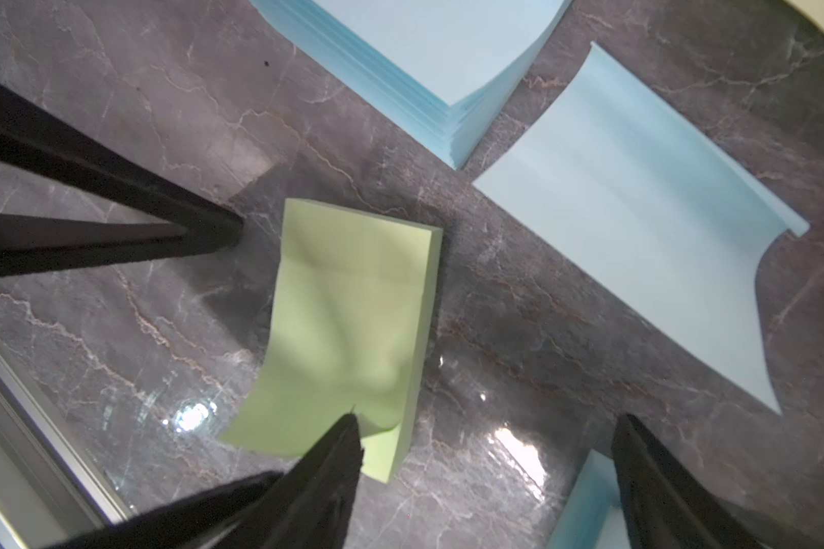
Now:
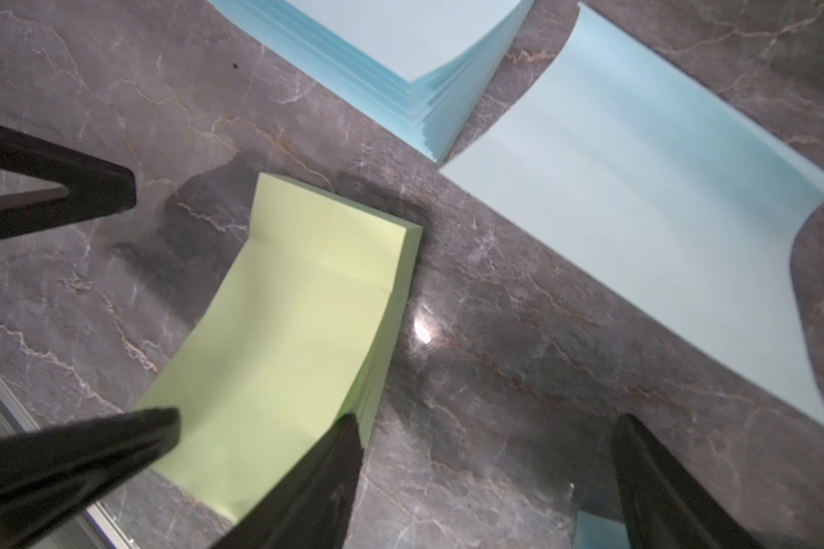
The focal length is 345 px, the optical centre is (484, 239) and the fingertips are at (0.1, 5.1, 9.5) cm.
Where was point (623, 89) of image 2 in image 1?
[626, 121]
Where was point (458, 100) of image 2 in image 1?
[480, 117]
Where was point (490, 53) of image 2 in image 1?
[511, 78]
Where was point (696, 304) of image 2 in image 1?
[676, 311]
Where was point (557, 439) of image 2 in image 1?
[547, 424]
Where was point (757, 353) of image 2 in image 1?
[726, 355]
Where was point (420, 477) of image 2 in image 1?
[421, 454]
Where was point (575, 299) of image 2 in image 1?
[571, 300]
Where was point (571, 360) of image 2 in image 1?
[564, 354]
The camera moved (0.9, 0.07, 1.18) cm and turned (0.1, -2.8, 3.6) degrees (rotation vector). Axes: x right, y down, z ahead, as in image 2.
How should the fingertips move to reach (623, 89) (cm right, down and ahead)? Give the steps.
Same point in image 1: (626, 121)
Lens distortion: small, but non-square pixels can throw off triangulation
Depth by eye ≈ 9.7 cm
Right of the camera ≈ 3.9 cm
Down from the camera ≈ -3.9 cm
Offset = (right, down, depth) - fingertips = (3.9, -3.9, 9.7) - (0.1, 5.1, 9.5) = (3.8, -9.0, 0.2) cm
Would the fingertips close on that exact spot? no
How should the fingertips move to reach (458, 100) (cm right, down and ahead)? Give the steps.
Same point in image 1: (480, 117)
Lens distortion: small
With the camera's turn undone = (480, 117) rotated by (-0.1, 2.8, -3.6) degrees = (489, 118)
Shift in x = 489 - 458 = 31 px
Pixels from centre = 489 - 484 = 5 px
Depth = (focal length × move right - pixels from centre × move ahead) / shift = (345 × 0.9 - 5 × 1.18) / 31 = (310.5 - 5.9) / 31 = 304.6 / 31 = 9.8 cm
Right of the camera ≈ -0.7 cm
Down from the camera ≈ -3.7 cm
Offset = (right, down, depth) - fingertips = (-0.7, -3.7, 9.8) - (0.1, 5.1, 9.5) = (-0.8, -8.8, 0.3) cm
Would the fingertips close on that exact spot? no
